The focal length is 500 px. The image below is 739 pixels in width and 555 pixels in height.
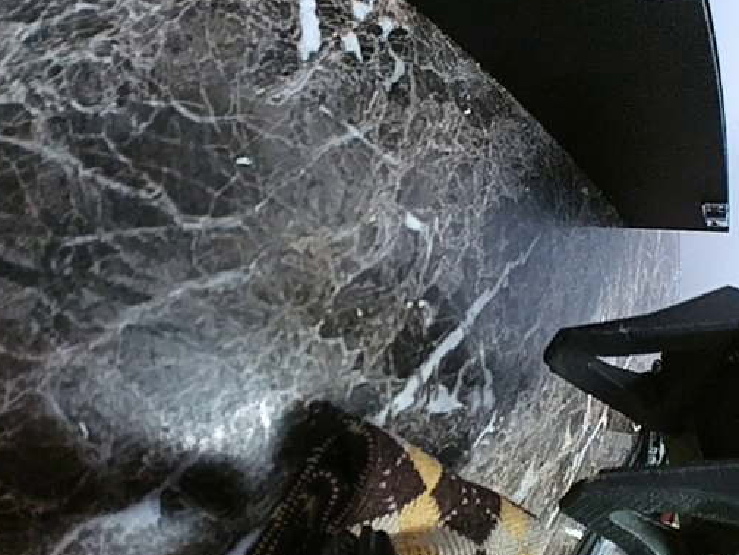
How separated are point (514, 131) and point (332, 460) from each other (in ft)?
0.436

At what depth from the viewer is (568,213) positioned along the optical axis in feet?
0.738

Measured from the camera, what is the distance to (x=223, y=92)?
86mm

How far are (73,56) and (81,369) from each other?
50 mm

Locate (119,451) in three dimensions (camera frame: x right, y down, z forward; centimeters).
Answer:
(-4.2, 3.0, 7.4)

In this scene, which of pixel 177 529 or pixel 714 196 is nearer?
pixel 177 529

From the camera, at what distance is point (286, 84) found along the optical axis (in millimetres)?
97

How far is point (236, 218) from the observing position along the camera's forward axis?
0.090 metres

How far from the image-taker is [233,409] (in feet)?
0.302

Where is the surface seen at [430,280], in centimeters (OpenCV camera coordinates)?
(1.7, 0.1, 14.0)

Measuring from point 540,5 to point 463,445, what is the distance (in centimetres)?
13.7

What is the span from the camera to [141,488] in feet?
0.253

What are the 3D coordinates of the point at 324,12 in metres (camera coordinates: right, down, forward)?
(-0.010, -0.060, 0.103)

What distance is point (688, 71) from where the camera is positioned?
125mm

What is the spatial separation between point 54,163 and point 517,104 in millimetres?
161

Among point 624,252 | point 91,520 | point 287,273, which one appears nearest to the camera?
point 91,520

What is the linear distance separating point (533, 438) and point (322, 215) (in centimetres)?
16.0

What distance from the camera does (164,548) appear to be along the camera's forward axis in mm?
80

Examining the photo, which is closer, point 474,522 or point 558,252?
point 474,522

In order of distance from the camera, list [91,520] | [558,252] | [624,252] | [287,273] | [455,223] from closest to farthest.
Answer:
1. [91,520]
2. [287,273]
3. [455,223]
4. [558,252]
5. [624,252]

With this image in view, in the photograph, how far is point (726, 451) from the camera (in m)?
0.144

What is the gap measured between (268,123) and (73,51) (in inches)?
1.60

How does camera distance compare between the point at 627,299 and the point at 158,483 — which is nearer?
the point at 158,483
